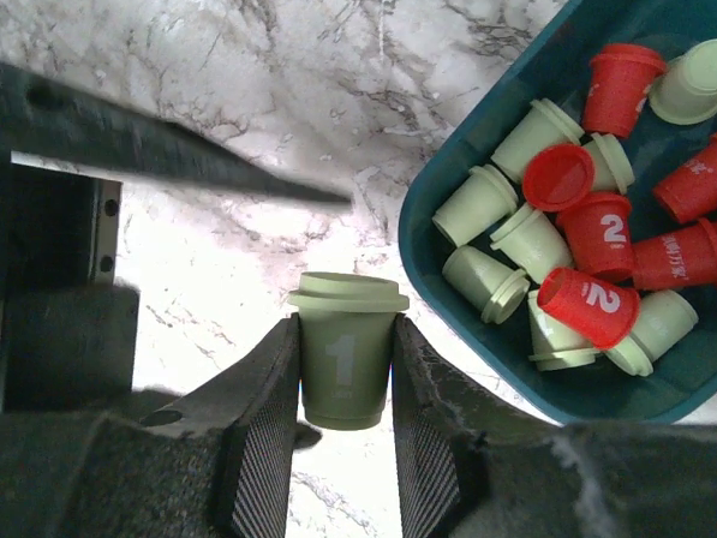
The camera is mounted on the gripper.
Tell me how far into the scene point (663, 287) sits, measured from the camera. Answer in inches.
9.6 in

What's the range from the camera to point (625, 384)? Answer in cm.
24.8 cm

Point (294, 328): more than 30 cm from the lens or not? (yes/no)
no

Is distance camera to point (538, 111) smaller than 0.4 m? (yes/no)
yes

